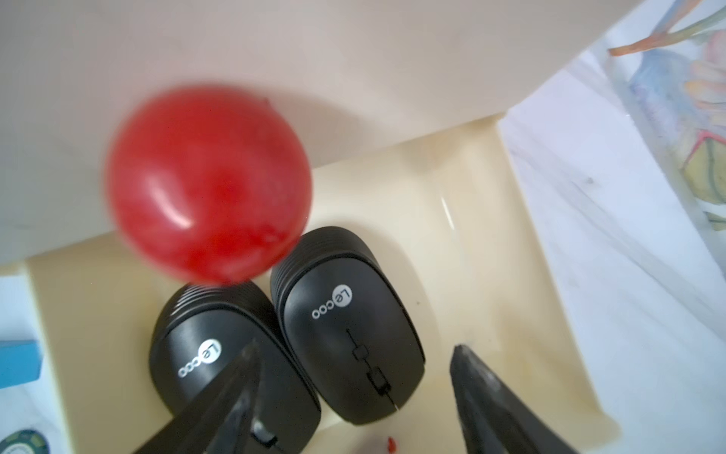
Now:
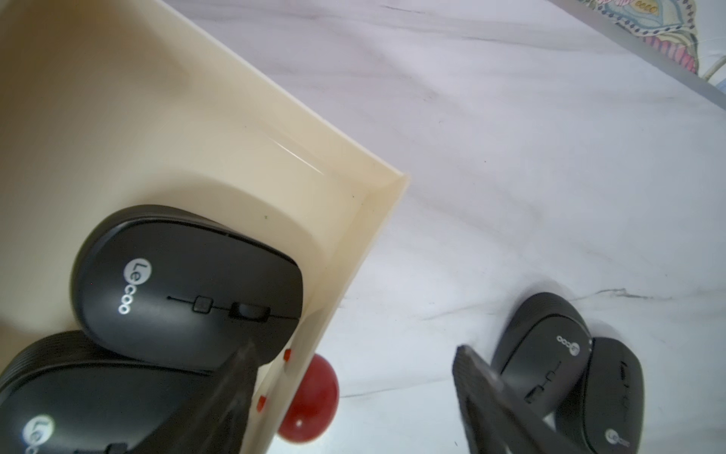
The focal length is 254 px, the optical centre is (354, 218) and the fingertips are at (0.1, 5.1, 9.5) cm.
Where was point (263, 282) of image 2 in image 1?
[399, 363]
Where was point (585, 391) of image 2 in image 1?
out of view
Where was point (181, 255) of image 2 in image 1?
[368, 307]
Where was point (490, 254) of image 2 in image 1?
out of view
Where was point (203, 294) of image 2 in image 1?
[366, 345]
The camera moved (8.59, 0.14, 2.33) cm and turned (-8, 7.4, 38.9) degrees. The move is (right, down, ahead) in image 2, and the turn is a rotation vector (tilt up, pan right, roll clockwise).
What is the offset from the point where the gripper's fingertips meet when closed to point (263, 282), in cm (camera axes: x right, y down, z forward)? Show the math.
Same point in image 1: (399, 363)
Lens distortion: small
Corrected for the turn = (399, 363) rotated by (8, -7.4, -38.9) degrees = (429, 274)
Parallax in x = 429 - 263 = 166 px
Pixels from centre = 429 - 354 = 75 px
Depth = (focal length * move right - pixels from centre * move ahead) / parallax = (254 * 8.59 - 75 * 2.33) / 166 = (2181.86 - 174.75) / 166 = 2007.11 / 166 = 12.1 cm
Right of the camera = (x - centre x) * depth / focal length = (263 - 354) * 12.1 / 254 = -4.3 cm
Down from the camera = (y - centre y) * depth / focal length = (282 - 218) * 12.1 / 254 = 3.0 cm
Offset = (right, down, depth) - fingertips = (-4.3, 3.0, 12.1) - (0.1, 5.1, 9.5) = (-4.4, -2.1, 2.6) cm
Between the fingers? no
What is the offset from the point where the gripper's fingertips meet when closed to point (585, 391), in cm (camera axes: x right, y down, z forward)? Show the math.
Same point in image 1: out of view, so can't triangulate
Estimated depth: about 20.6 cm
Right of the camera: about 18.8 cm
Down from the camera: about 13.1 cm
Offset = (right, down, depth) - fingertips = (18.8, 13.1, 20.6) - (0.1, 5.1, 9.5) = (18.7, 8.0, 11.1) cm
Between the fingers? no
